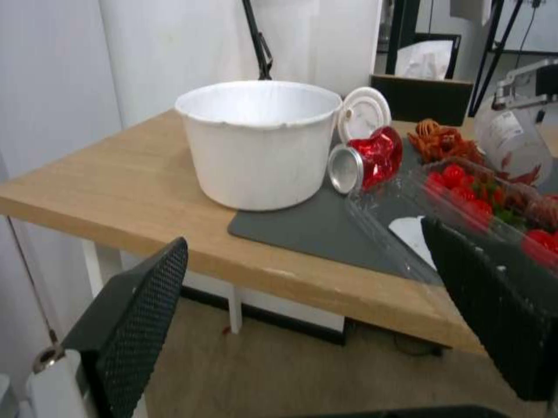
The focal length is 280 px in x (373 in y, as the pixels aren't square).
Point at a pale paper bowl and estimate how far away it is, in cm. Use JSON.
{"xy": [261, 142], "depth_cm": 30.6}
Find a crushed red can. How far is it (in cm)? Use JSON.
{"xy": [369, 159], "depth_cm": 39.1}
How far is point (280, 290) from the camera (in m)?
0.28
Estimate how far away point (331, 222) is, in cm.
34.4
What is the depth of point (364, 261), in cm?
28.9
